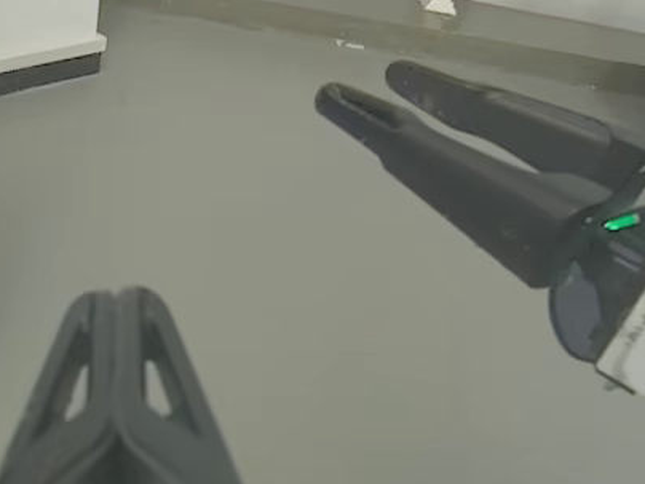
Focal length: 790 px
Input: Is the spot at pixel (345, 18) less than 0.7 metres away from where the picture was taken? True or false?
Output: false
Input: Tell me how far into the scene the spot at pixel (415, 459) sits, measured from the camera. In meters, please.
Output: 0.855
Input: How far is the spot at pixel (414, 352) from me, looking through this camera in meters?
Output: 0.991
